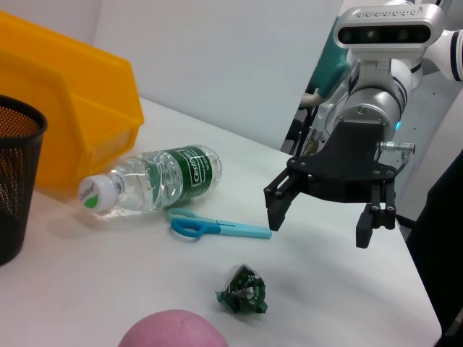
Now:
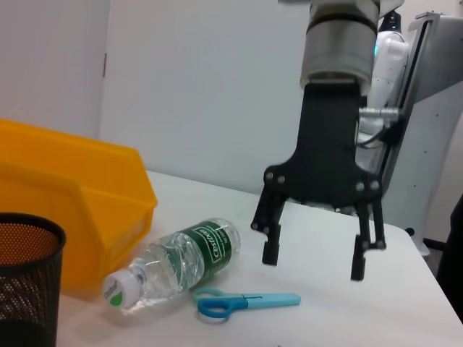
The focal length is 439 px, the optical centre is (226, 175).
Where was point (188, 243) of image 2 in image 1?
[170, 162]
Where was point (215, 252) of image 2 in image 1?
[195, 176]
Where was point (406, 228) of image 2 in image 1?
hidden
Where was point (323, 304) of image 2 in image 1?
[293, 243]
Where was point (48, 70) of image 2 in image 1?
out of view
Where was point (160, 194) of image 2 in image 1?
[148, 120]
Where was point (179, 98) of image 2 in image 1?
[180, 25]
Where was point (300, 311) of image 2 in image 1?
[271, 246]
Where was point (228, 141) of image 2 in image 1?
[224, 78]
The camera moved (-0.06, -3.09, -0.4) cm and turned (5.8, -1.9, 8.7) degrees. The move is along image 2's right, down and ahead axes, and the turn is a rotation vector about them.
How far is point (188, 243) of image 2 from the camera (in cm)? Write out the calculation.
Match in image 1: (170, 162)
Lens distortion: small
Without the rotation = (170, 162) rotated by (-5.8, 1.9, -8.7) degrees = (187, 214)
Shift in y = 214 - 243 = -29 px
Pixels from centre = 214 - 175 = 39 px
Depth = (focal length × move down - pixels from centre × move ahead) / shift = (439 × (-3.09) - 39 × (-0.4)) / (-29) = (-1356.51 - (-15.6)) / (-29) = -1340.91 / (-29) = 46.2 cm
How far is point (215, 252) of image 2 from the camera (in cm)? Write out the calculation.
Match in image 1: (195, 176)
Lens distortion: small
Without the rotation = (195, 176) rotated by (-5.8, 1.9, -8.7) degrees = (213, 224)
Shift in y = 224 - 252 = -28 px
Pixels from centre = 224 - 175 = 49 px
Depth = (focal length × move down - pixels from centre × move ahead) / shift = (439 × (-3.09) - 49 × (-0.4)) / (-28) = (-1356.51 - (-19.6)) / (-28) = -1336.91 / (-28) = 47.7 cm
